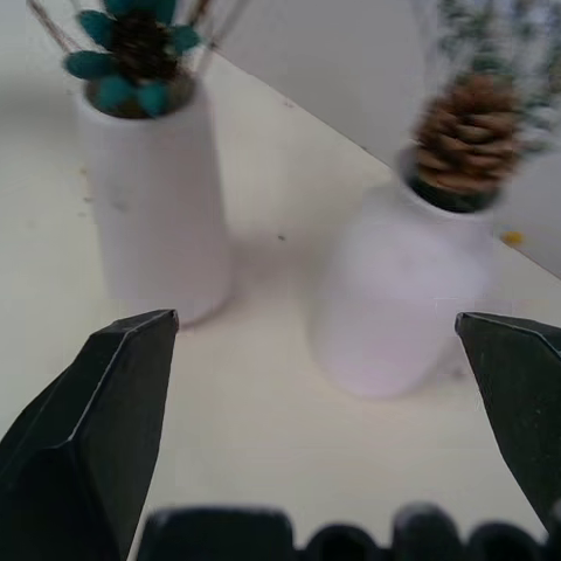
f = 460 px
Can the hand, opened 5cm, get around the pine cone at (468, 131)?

Yes

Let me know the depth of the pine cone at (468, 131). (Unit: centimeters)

It's 16.4cm away.

